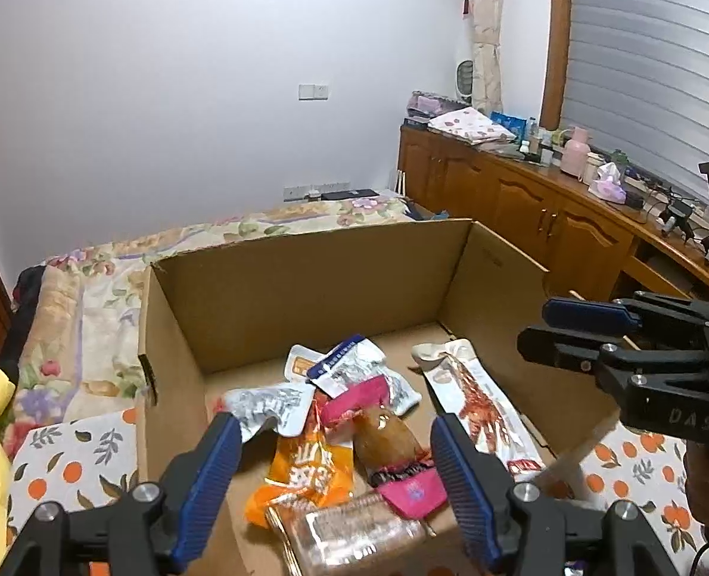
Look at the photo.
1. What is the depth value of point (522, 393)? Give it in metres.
0.30
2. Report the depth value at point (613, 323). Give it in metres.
0.17
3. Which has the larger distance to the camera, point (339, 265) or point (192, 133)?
point (192, 133)
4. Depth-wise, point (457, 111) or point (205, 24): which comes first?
point (205, 24)
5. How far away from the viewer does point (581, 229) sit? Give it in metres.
1.25
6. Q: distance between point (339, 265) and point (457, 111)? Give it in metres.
1.92
